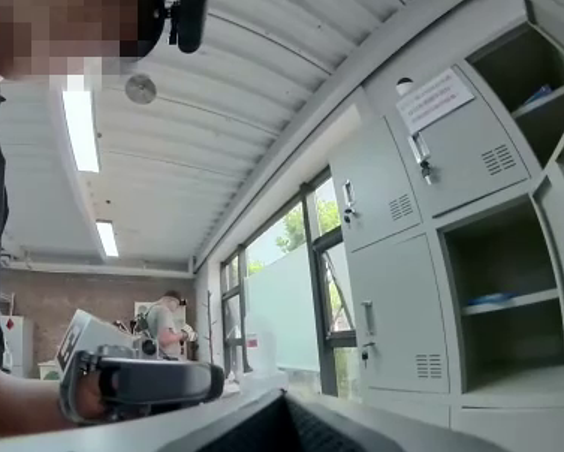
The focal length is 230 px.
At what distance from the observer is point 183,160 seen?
2285 millimetres

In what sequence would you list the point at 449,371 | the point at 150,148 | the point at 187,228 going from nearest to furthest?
the point at 449,371, the point at 150,148, the point at 187,228

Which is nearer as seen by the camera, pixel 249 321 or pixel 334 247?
pixel 249 321

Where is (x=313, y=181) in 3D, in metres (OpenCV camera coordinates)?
(0.307, -0.444, 2.290)

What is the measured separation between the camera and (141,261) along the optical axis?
4118 mm

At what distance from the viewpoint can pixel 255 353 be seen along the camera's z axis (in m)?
1.57

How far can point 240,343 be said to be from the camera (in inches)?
124.21

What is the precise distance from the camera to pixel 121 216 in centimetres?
290.3

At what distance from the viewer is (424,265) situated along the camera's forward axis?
0.55 meters

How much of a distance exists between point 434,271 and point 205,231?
3.56 metres

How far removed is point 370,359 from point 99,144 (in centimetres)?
264.7

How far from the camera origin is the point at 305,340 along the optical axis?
1.96 m

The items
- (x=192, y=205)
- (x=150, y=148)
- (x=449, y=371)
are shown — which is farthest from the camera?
(x=192, y=205)

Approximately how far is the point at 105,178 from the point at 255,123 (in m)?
1.74

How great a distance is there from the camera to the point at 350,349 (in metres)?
1.54

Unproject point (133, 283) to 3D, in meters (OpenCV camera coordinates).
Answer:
(-2.883, 0.979, 3.872)

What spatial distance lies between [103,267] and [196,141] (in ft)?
10.53

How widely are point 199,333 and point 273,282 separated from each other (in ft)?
8.08

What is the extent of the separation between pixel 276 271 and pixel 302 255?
530mm

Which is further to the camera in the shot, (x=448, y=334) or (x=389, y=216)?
(x=389, y=216)

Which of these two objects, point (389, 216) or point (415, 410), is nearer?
point (415, 410)

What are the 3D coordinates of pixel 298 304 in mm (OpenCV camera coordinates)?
(163, 782, 2163)

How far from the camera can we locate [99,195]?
96.09 inches
